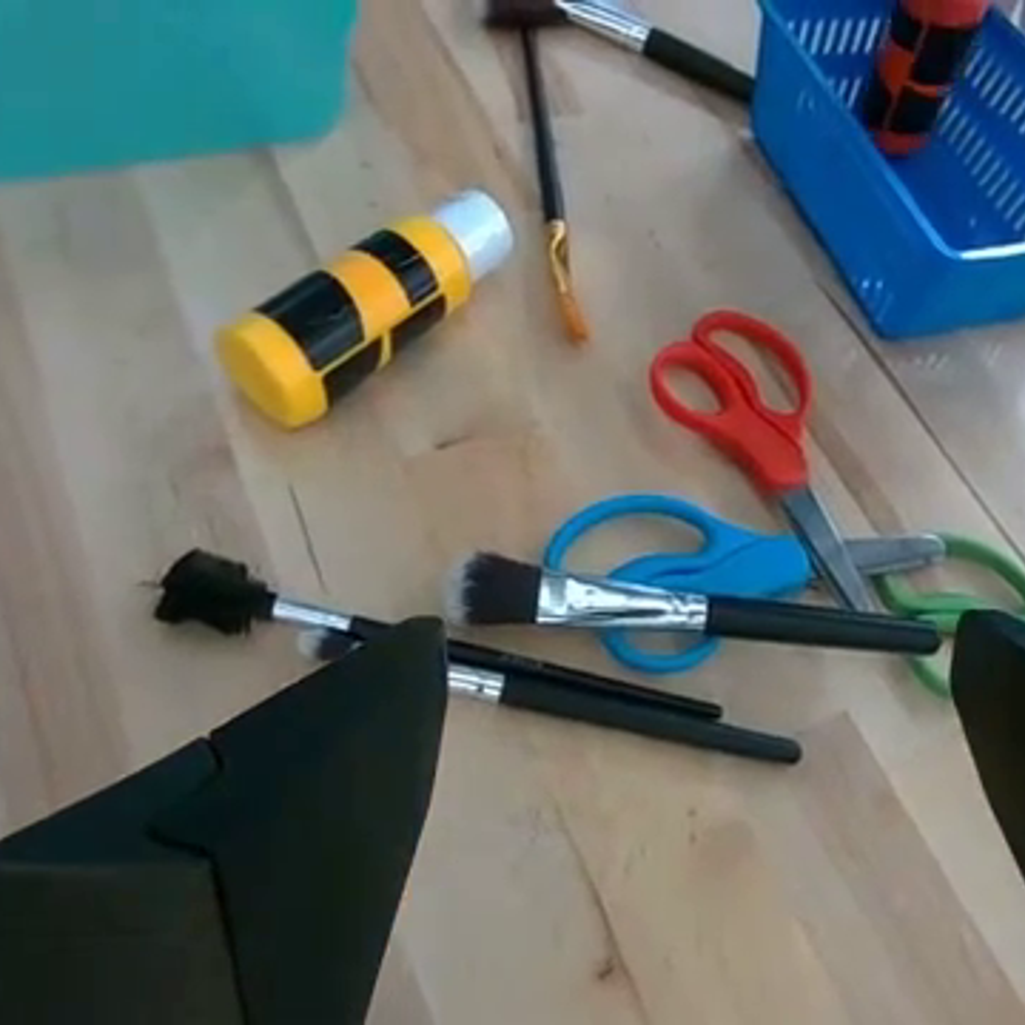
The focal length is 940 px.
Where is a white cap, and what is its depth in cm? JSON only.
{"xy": [474, 217], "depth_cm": 30.5}
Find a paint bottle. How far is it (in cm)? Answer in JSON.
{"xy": [328, 331], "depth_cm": 26.6}
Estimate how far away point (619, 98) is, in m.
0.400
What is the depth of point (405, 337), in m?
0.290
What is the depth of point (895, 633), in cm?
25.9
